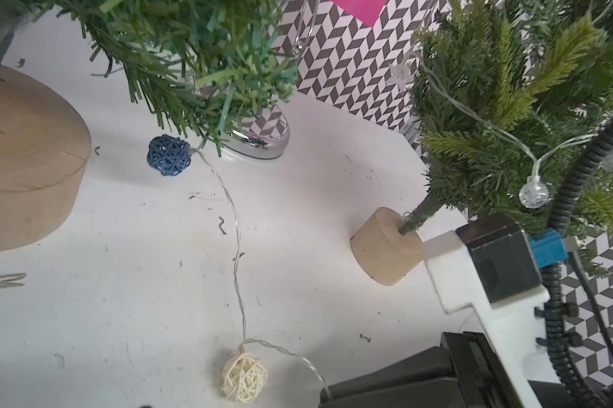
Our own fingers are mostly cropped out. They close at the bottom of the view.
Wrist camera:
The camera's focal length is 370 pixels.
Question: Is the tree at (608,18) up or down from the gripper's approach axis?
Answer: Up.

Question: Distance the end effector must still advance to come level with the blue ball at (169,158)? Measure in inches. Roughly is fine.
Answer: 8 inches.

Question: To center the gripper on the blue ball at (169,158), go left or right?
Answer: Left.

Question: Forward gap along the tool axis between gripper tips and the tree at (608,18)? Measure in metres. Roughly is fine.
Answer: 0.25 metres.

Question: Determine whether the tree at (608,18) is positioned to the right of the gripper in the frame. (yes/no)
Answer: Yes.

